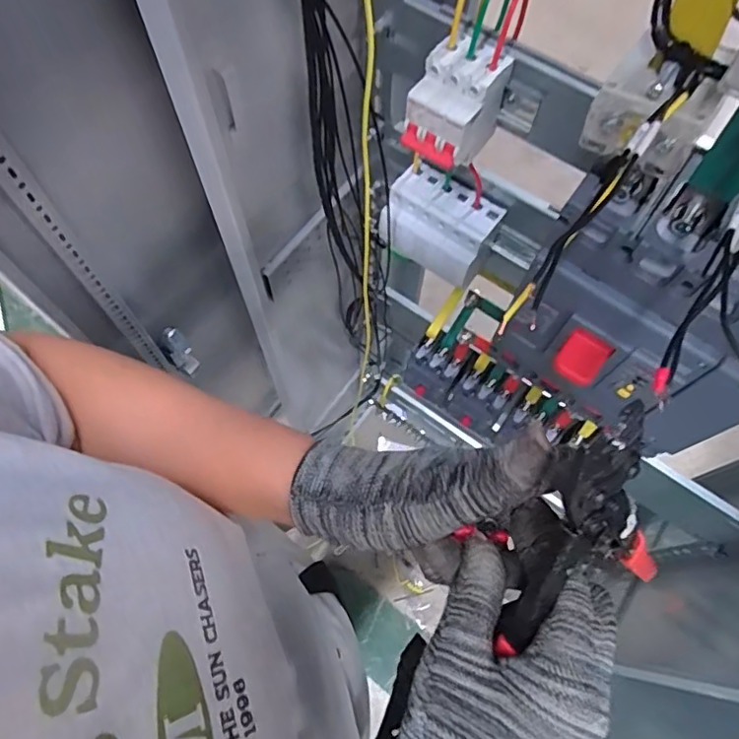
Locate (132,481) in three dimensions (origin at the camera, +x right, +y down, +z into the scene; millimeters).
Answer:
(-103, 49, 245)

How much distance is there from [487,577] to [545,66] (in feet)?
1.235

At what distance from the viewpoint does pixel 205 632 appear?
223 mm

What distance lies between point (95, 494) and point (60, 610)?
0.049 meters

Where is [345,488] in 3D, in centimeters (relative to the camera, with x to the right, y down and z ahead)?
(-1.1, 5.7, 26.9)

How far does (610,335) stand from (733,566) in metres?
0.629

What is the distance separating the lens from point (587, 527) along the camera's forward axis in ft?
0.703

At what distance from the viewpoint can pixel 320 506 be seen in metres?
0.272

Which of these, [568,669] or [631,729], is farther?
[631,729]

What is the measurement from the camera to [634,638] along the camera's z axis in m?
0.988

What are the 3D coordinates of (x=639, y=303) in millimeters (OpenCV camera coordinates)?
(197, -48, 410)

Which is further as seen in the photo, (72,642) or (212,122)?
(212,122)

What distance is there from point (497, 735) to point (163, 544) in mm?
151

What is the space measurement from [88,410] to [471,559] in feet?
0.721

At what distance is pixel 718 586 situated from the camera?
0.873m

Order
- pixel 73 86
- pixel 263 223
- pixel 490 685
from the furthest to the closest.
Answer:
pixel 263 223 > pixel 73 86 > pixel 490 685

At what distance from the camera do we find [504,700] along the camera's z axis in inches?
8.83

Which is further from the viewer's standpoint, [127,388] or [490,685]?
[127,388]

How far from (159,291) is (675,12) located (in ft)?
1.782

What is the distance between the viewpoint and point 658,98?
317mm

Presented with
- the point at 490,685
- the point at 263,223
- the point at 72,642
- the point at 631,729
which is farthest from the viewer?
the point at 631,729

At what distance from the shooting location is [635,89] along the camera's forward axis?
0.322 m

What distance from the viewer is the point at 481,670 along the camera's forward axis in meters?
0.235
